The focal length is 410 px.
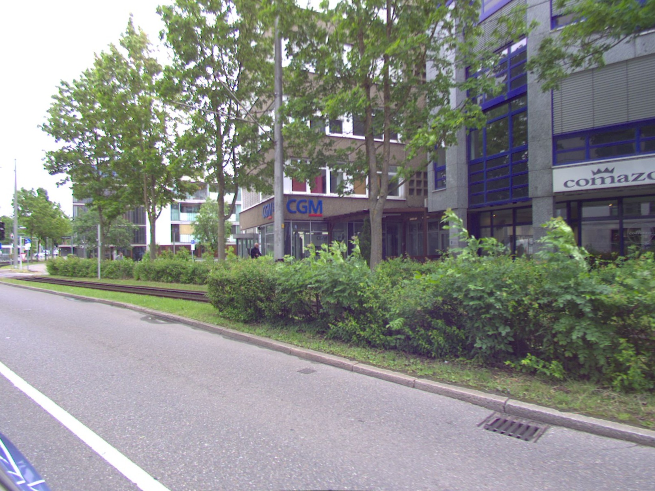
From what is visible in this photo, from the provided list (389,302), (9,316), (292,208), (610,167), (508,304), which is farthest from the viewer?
(292,208)

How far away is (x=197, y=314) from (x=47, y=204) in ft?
251

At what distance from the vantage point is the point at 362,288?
6.04 m

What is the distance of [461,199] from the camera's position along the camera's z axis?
16.9 metres

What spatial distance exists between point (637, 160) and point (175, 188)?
23.0 m

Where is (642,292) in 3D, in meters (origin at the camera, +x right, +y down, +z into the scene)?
(3.26, 0.47, 4.24)

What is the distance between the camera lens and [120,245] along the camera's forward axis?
47.4 meters

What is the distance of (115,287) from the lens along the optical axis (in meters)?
20.9

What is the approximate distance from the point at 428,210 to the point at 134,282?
16.2m

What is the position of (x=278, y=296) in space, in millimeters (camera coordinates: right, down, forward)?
(-888, 894, 7342)

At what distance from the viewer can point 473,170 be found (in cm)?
1672

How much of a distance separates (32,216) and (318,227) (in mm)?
52786

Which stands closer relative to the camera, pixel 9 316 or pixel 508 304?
pixel 508 304

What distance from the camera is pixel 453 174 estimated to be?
56.0 ft

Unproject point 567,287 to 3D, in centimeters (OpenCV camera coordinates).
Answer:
(254, 43, 433)

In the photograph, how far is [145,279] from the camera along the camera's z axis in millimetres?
20871

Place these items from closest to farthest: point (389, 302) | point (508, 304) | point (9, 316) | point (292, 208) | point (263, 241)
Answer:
point (508, 304) < point (389, 302) < point (9, 316) < point (292, 208) < point (263, 241)

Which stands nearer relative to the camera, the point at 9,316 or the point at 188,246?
the point at 9,316

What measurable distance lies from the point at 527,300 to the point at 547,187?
33.5 ft

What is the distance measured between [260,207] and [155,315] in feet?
52.1

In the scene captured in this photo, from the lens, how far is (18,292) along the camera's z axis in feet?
58.9

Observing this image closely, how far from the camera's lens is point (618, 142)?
12.1 m

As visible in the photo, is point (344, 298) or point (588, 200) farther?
point (588, 200)
